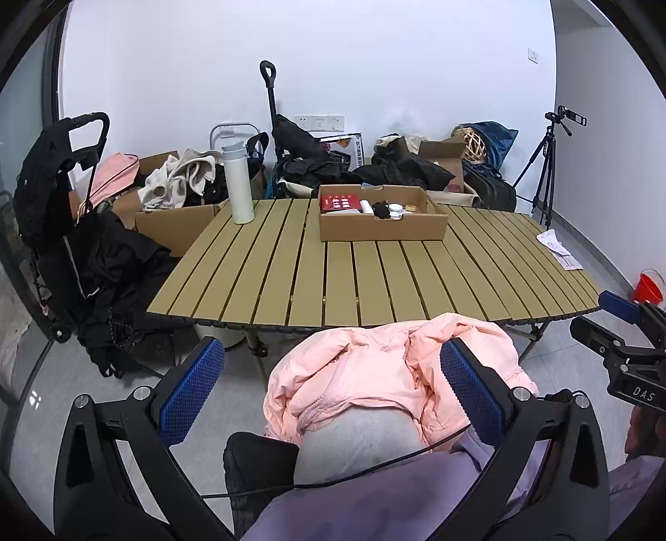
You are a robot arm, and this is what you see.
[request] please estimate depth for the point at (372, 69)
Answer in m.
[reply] 0.966
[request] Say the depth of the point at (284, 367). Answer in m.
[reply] 0.310
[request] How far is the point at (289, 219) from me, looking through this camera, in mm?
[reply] 693
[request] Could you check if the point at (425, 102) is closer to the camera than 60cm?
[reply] No.
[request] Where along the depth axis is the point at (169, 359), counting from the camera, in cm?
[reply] 79.4
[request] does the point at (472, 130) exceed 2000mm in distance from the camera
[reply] No.
